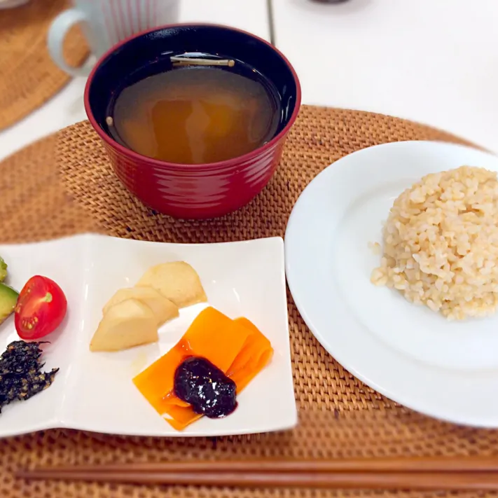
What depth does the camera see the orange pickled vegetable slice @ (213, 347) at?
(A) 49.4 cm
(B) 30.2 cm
B
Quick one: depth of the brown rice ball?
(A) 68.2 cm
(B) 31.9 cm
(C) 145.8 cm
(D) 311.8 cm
B
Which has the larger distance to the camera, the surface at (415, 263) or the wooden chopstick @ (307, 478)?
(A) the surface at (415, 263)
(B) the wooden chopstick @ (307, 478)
A
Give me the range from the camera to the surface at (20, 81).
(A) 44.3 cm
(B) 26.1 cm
A
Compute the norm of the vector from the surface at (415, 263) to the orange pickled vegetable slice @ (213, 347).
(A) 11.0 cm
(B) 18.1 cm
A
